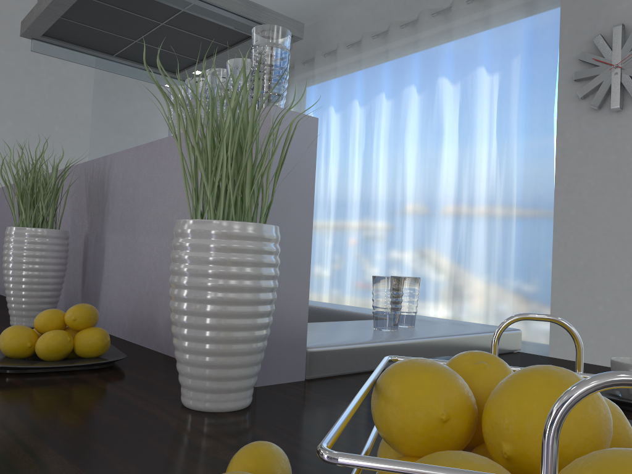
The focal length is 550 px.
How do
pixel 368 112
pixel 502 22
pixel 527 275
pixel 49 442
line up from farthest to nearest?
pixel 368 112
pixel 502 22
pixel 527 275
pixel 49 442

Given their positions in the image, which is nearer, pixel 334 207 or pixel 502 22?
pixel 502 22

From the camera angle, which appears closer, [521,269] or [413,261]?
[521,269]

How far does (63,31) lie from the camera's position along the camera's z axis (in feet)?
8.18

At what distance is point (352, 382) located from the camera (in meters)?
0.92

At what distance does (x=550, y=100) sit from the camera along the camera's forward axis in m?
3.59

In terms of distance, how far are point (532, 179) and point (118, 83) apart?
3.67m

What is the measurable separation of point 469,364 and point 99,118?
5.15 metres

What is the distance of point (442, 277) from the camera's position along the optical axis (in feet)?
13.6

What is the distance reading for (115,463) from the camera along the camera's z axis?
52 cm

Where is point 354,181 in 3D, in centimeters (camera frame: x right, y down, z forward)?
(35, -51, 496)

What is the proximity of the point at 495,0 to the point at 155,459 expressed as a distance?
13.6ft

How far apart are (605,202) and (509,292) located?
0.88 metres

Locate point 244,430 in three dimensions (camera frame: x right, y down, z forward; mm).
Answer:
(-83, 225, 636)

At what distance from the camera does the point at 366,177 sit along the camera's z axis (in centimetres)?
480

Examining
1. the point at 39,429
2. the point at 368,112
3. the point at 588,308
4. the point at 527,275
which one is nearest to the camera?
the point at 39,429

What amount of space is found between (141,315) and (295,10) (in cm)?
483

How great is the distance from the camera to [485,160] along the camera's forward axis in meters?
3.90

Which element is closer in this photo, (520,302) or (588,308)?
(588,308)

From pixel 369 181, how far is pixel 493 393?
4.60 m

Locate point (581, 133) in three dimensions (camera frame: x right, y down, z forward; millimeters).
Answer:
(1625, -634, 3355)

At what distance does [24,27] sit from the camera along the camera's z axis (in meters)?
2.49

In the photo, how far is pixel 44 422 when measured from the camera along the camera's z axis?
0.63 metres
